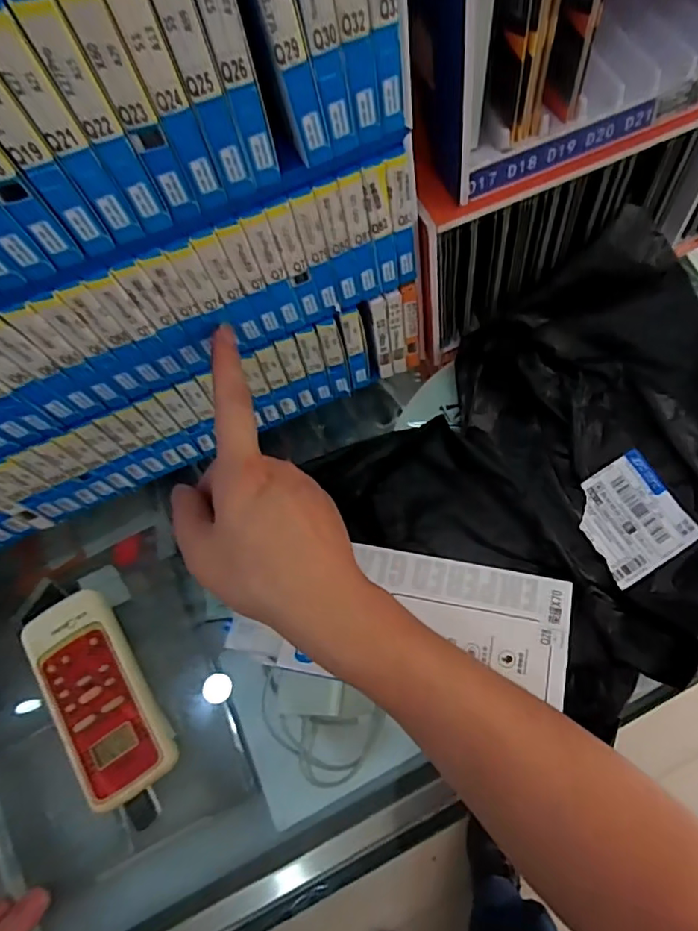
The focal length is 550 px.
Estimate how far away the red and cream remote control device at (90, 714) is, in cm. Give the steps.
Opposite edges: (60, 599), (149, 792)
Actual size ≈ 13.7 cm
Size in the image = √((149 - 60)² + (792 - 599)²) = 213 px
Depth = focal length · actual size / size in the image = 550 · 13.7 / 213 = 35.4 cm
